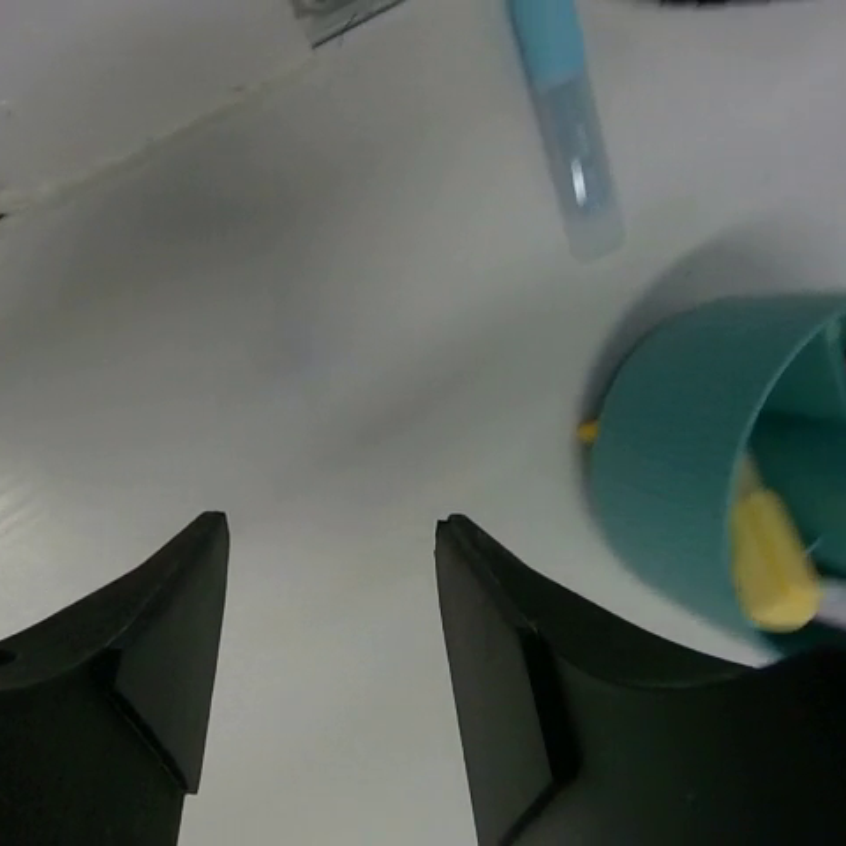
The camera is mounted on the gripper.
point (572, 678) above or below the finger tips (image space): Below.
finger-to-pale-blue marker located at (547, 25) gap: 22.8 cm.
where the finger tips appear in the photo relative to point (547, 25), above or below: Below.
